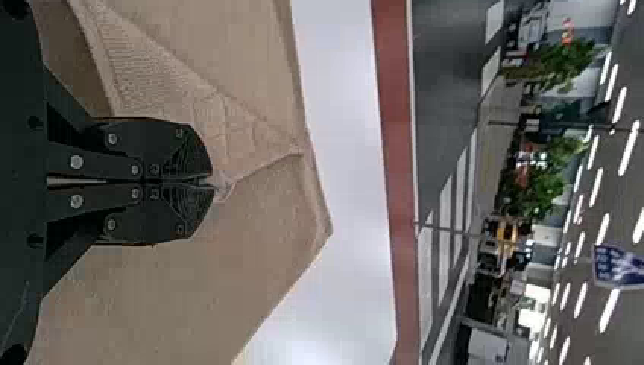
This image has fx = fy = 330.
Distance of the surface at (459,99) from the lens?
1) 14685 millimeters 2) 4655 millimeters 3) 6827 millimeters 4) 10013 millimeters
2
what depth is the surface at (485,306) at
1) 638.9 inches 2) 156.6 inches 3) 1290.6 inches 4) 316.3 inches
4
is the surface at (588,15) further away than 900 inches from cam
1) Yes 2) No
2
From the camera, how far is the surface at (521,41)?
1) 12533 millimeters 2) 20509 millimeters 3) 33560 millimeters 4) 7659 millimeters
4
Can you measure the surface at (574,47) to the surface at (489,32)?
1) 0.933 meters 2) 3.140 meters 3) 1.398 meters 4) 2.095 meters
2
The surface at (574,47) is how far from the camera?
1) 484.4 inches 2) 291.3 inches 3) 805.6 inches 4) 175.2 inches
2
